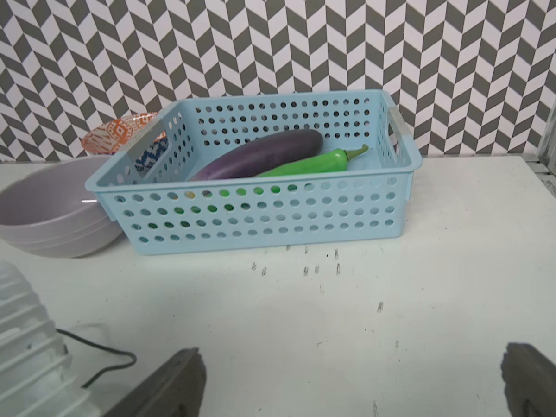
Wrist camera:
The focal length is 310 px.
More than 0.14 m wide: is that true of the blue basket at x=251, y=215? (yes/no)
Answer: Yes
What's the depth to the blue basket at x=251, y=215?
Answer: About 29 cm.
